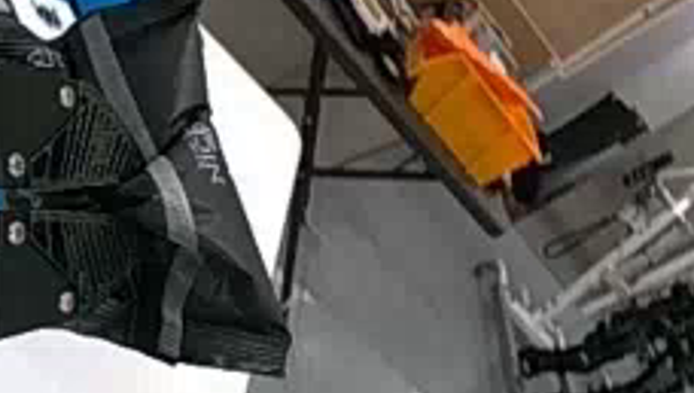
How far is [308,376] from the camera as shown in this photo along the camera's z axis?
6.503 ft

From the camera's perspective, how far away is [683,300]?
2710 millimetres

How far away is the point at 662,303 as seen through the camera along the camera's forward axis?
2774mm

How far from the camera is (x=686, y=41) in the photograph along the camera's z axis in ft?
15.048

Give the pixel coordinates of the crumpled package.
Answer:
(193, 214)

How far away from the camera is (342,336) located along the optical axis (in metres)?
2.241

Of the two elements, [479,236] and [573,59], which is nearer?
[573,59]

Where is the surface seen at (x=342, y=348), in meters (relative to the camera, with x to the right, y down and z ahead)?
(-0.016, 0.506, 2.202)

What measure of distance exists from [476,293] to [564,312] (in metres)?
0.890

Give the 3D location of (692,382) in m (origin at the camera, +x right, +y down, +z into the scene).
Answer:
(1.550, 0.835, 2.937)

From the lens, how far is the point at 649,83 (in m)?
4.682

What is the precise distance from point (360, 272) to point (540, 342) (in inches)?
53.22

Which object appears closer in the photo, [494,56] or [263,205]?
[263,205]

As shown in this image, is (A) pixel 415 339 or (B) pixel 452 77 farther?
(A) pixel 415 339

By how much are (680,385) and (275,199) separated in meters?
2.834

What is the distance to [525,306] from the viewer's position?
3614mm

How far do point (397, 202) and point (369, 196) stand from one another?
268 millimetres

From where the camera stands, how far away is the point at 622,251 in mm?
3394
